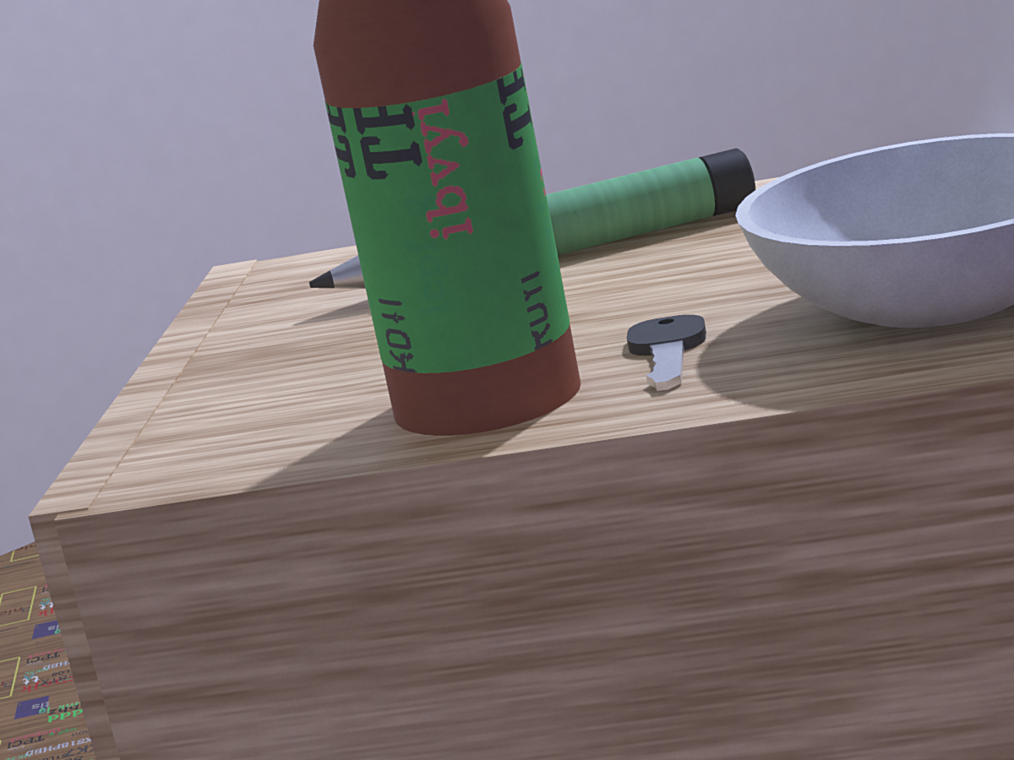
Question: What's farther from the viewpoint: the key at x=666, y=345 or the point at x=123, y=34?
A) the key at x=666, y=345
B) the point at x=123, y=34
Answer: B

Question: Which is the far one, the point at x=496, y=30 or the bowl at x=889, y=210?
A) the bowl at x=889, y=210
B) the point at x=496, y=30
Answer: A

Question: Say how much deeper the point at x=560, y=158 sits than the point at x=364, y=719.
A) 4.055 m
B) 2.599 m
Answer: A

Question: How far does the camera sit from the point at x=301, y=725?
A) 0.483 m
B) 0.969 m
Answer: A

Question: At what distance from the camera does the point at x=75, y=426 appear?
A) 7.541 m
B) 3.965 m
Answer: B

